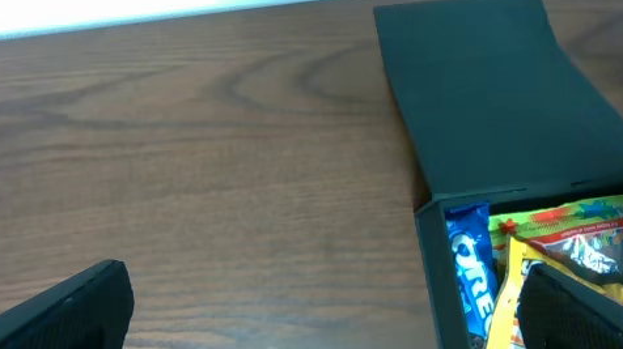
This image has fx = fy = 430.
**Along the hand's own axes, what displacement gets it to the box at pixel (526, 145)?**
18.2 cm right / 10.3 cm down / 26.5 cm forward

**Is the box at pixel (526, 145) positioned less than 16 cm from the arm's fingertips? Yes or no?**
no

